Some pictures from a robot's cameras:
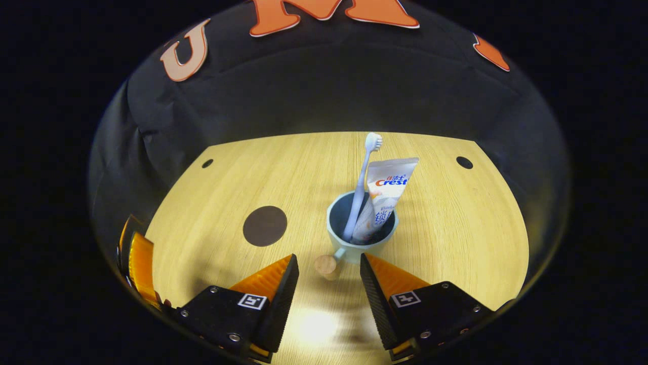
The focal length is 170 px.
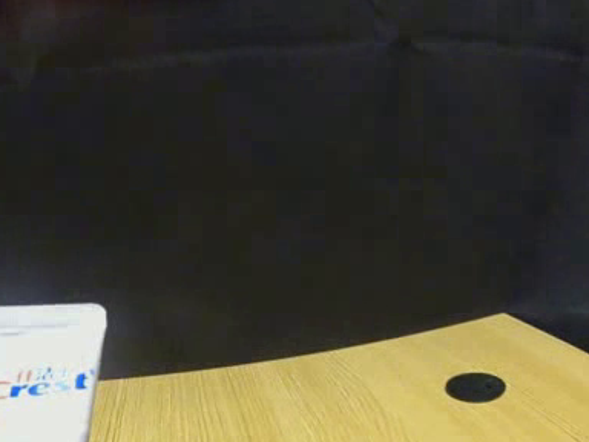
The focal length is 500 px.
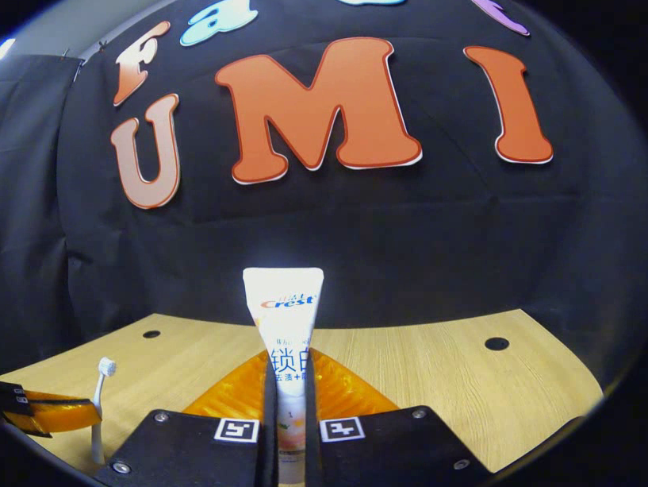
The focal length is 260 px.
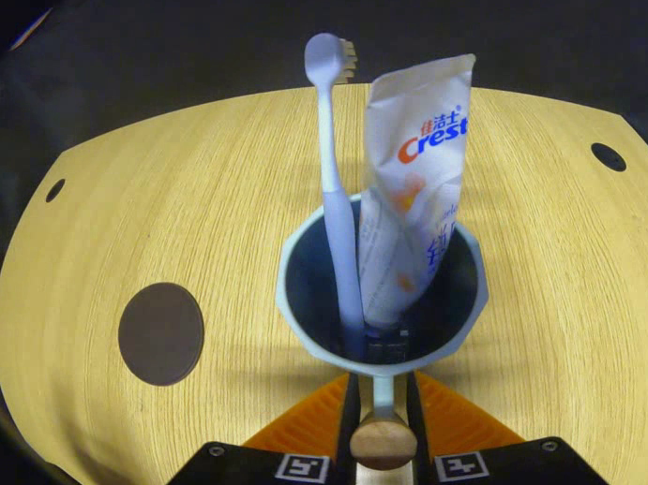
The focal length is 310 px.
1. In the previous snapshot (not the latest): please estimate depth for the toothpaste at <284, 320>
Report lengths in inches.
5.2 in
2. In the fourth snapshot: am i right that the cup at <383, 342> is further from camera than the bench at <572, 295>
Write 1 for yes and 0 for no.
0
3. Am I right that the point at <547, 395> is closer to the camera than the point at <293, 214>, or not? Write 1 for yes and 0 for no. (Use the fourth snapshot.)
1
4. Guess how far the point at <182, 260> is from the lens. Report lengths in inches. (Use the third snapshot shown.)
21.5 in
